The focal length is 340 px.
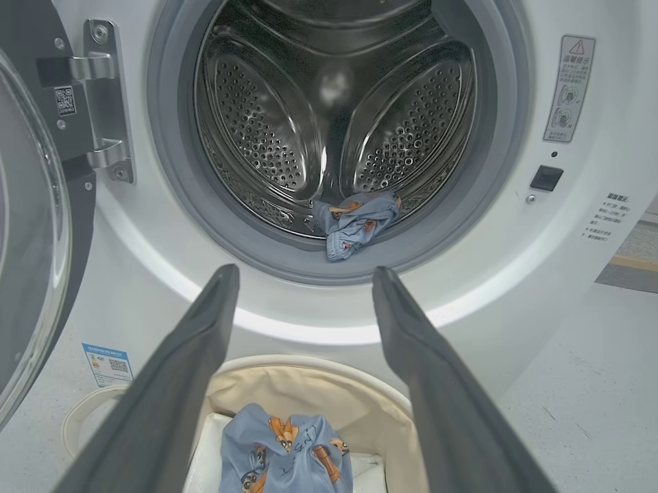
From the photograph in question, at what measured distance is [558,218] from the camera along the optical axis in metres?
0.33

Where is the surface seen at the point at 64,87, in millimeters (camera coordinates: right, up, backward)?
(-195, 118, -233)

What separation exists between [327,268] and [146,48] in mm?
280

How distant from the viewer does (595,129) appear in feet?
0.93

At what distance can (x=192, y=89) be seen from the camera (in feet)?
1.00

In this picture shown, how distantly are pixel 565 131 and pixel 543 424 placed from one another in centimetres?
62.0

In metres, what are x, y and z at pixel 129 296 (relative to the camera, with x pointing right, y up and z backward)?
(-0.246, -0.063, -0.407)

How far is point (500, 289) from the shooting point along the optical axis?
1.224 ft

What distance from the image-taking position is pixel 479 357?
0.43 metres

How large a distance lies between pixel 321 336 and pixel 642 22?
417 mm

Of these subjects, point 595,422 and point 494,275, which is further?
point 595,422

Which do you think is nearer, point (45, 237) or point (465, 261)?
point (45, 237)

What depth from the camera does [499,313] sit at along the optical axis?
0.39m

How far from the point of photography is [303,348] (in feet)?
1.44

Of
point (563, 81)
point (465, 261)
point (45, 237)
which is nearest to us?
point (45, 237)

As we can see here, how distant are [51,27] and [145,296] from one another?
290 millimetres

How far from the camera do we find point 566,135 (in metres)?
0.29

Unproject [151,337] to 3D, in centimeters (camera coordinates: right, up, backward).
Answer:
(-24.1, -12.5, -44.9)

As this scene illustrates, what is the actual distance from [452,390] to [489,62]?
28.3cm

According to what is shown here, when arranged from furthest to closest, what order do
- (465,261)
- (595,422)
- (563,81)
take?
(595,422)
(465,261)
(563,81)

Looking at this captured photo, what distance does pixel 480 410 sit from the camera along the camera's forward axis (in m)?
0.06

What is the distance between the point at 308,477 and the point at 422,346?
295mm

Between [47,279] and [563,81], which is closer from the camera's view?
[47,279]
